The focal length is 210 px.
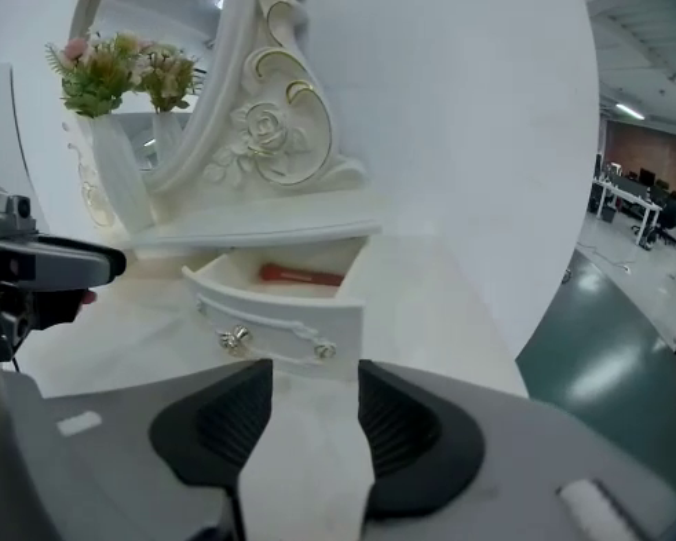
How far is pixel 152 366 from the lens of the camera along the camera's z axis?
167 millimetres

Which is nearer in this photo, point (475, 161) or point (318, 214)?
point (318, 214)

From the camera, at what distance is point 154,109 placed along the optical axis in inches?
10.35

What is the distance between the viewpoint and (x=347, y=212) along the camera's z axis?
0.663 feet

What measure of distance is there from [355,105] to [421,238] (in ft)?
0.725

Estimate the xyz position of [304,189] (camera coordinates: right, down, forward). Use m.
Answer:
(-0.045, -0.114, 0.276)

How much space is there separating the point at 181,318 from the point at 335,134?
1.021 ft

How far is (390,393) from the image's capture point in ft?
0.269

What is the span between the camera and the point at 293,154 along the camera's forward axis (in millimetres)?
246

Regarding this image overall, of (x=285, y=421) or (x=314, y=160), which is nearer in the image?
(x=285, y=421)

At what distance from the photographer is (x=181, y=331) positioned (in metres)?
0.208

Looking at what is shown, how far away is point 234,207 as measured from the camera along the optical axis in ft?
0.954

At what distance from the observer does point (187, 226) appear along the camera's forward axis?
23.8cm

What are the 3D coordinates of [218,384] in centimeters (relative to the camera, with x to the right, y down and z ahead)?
(-4.7, 4.7, 7.1)

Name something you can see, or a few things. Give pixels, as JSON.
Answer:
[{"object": "white wall", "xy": [466, 73]}]

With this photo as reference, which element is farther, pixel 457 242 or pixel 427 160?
pixel 457 242

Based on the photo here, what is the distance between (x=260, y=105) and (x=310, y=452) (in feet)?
1.183
